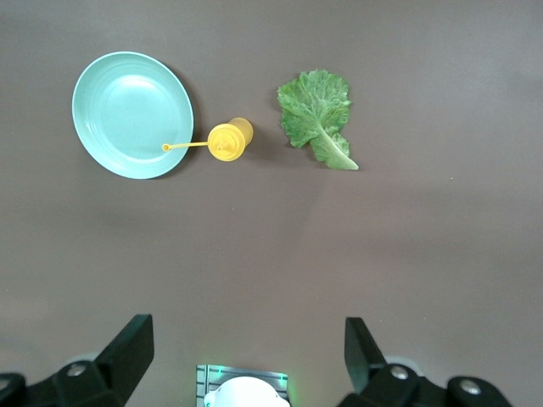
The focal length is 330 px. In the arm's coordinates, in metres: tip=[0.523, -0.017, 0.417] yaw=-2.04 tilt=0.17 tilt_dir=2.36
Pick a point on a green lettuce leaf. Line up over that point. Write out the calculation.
Green lettuce leaf: pixel (314, 101)
Where the gripper would land: (277, 172)
Gap right in the picture ≈ 0.057 m
Gap up in the picture ≈ 0.117 m
Picture right, in the arm's axes = (cos(yaw), sin(yaw)) = (cos(-2.04), sin(-2.04)) = (-0.452, -0.892)
Picture up, in the arm's axes = (-sin(yaw), cos(yaw)) = (0.892, -0.452)
Move = gap right × picture right + gap up × picture up = 0.057 × (-0.452, -0.892) + 0.117 × (0.892, -0.452) = (0.079, -0.104) m
New position = tip + move = (0.523, -0.017) + (0.079, -0.104) = (0.602, -0.121) m
Distance to move = √(0.079² + (-0.104)²) = 0.131 m
Already lined up (within 0.02 m)? 0.131 ≥ 0.02, so no
